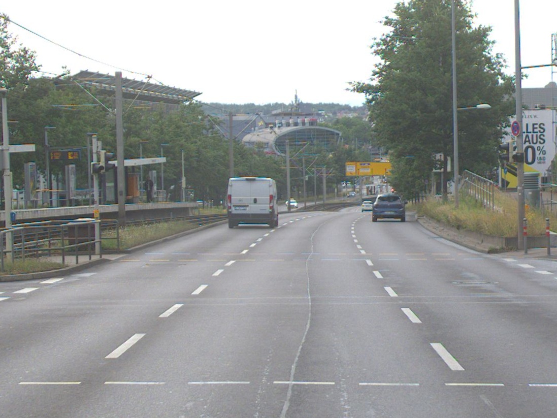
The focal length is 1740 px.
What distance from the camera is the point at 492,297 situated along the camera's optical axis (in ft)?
87.0

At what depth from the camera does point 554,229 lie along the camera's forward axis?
155 feet

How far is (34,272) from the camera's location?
33775 millimetres

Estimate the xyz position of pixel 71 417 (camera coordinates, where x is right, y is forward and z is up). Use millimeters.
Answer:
(-1435, 12109, -1436)

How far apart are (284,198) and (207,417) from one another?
63.2 meters

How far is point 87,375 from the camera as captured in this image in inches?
590

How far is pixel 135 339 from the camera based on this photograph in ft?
61.3

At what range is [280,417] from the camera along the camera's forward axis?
39.7ft

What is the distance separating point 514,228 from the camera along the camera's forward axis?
157ft

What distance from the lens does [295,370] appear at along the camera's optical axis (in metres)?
15.2

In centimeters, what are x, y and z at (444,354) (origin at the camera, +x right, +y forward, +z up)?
(163, 1704, -141)

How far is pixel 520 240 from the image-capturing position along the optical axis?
46.9 meters

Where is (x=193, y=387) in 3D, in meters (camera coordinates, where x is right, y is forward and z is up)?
(-0.69, 14.05, -1.43)
